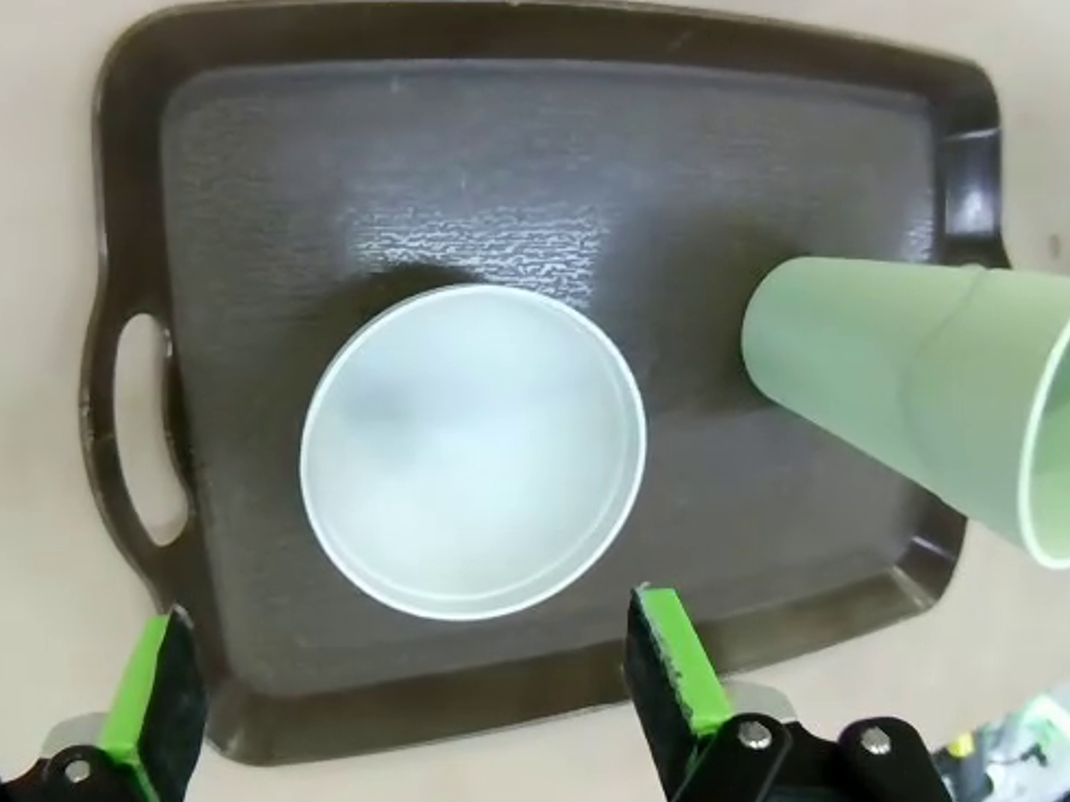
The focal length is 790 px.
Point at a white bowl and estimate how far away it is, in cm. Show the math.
Location: (471, 454)
Endpoints: (301, 453), (643, 453)
Size in the image = 643 - 301 = 342 px
Actual size ≈ 11.6 cm
Distance = focal length · actual size / size in the image = 790 · 11.6 / 342 = 26.8 cm
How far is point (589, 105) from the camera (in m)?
0.29
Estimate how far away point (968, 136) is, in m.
0.32
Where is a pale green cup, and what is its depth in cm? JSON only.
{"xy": [1007, 389], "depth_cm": 17.6}
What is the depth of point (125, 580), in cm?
29.4
